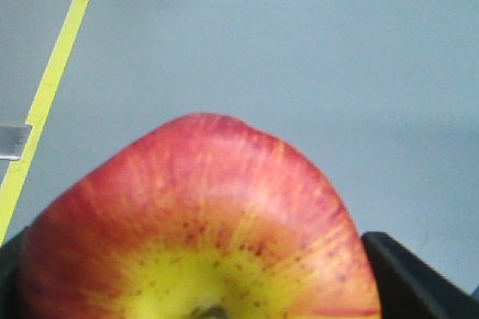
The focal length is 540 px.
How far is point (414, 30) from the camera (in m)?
1.598
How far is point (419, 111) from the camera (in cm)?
140.8
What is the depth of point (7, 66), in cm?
160.0
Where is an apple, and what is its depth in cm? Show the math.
Pixel: (196, 281)
Opposite edges: (20, 263), (368, 263)
Size in the image = 368 − 20 = 348 px
Physical size ≈ 6.5 cm
Distance = focal length × physical size / size in the image = 540 × 6.5 / 348 = 10.1 cm
